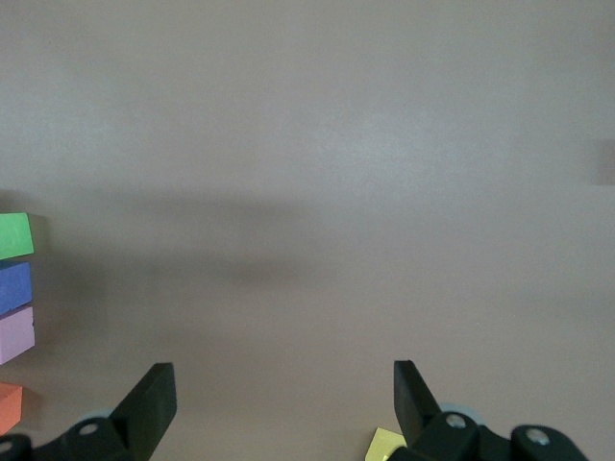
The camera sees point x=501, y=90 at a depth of 0.48 metres.
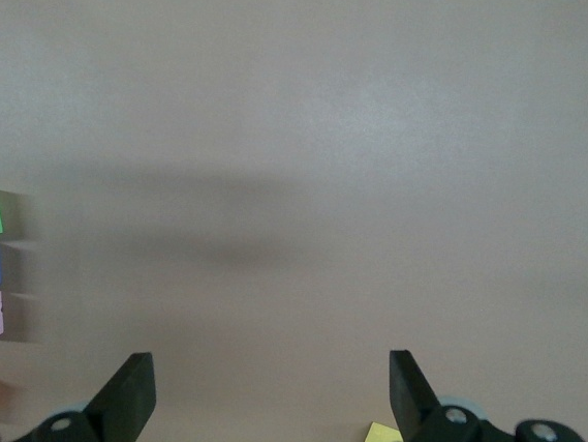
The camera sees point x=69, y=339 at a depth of 0.56 metres.
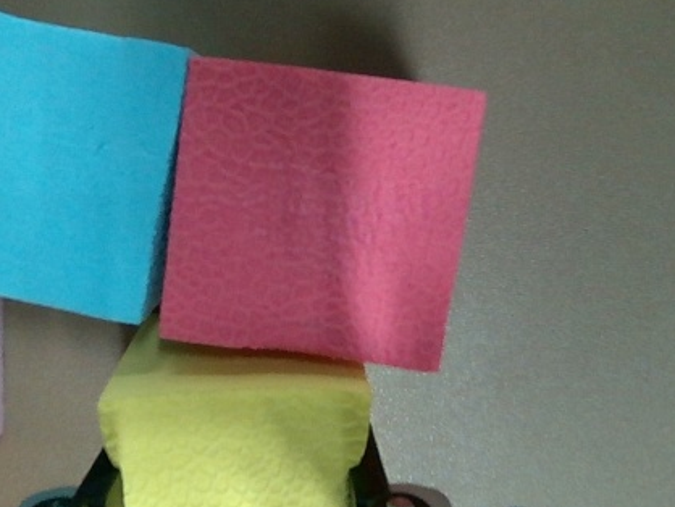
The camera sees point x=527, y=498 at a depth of 0.21 metres.
